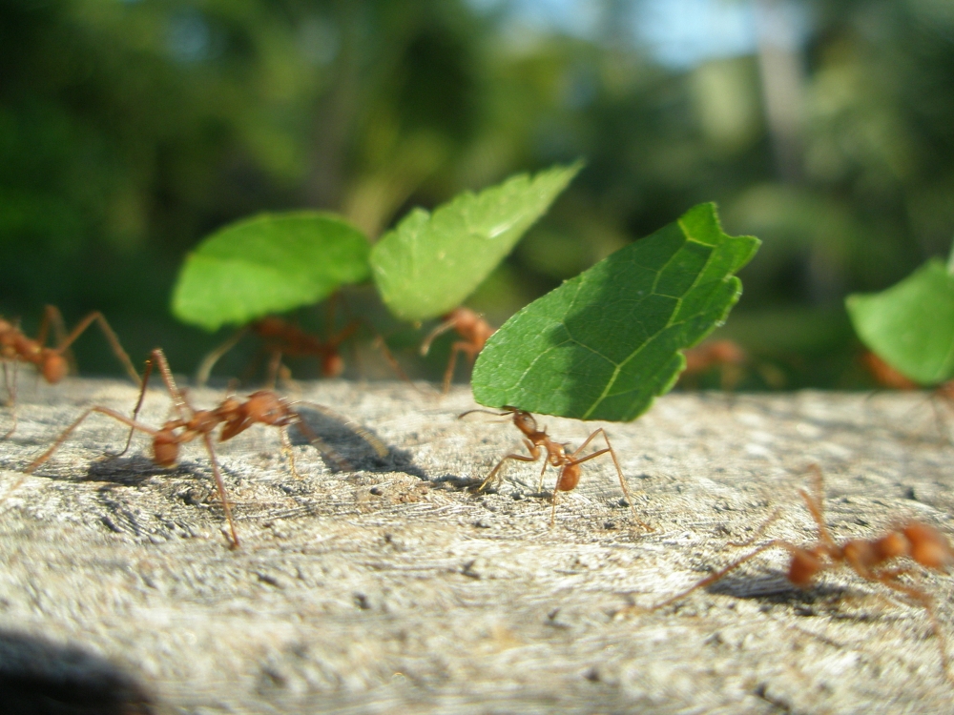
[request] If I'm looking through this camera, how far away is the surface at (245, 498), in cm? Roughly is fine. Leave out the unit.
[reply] 5
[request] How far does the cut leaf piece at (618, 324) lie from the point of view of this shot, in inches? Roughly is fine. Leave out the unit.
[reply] 2
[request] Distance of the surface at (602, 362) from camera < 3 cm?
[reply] no
